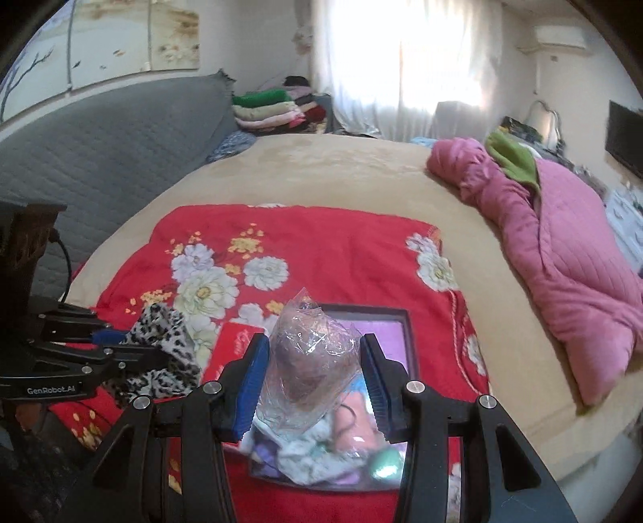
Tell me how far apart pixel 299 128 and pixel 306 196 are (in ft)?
4.111

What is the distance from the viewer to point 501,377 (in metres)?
0.338

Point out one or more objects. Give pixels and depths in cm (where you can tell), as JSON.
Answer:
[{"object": "dark-rimmed open box", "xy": [408, 342], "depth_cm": 40.1}, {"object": "red floral blanket", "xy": [330, 241], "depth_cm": 62.8}, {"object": "crinkled clear plastic bag", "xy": [309, 362]}]

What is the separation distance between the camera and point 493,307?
0.466 metres

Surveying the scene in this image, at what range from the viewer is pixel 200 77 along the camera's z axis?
1.176m

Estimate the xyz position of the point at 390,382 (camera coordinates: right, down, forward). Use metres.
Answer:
(0.027, 0.039, 0.082)

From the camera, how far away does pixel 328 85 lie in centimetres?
209.6

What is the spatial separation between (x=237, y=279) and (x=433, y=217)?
2.081 ft

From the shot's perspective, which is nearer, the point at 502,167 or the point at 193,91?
the point at 502,167

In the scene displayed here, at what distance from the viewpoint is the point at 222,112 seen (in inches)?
54.51

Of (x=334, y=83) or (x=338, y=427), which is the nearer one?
(x=338, y=427)

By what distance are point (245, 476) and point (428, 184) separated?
1137 mm

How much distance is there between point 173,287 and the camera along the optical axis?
0.527 metres

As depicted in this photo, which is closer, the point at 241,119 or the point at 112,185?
the point at 112,185

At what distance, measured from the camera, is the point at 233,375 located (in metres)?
0.085

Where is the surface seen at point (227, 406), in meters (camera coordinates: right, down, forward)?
(-0.030, 0.043, 0.071)

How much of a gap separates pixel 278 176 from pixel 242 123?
42.66 inches

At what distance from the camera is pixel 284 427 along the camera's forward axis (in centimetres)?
11.8
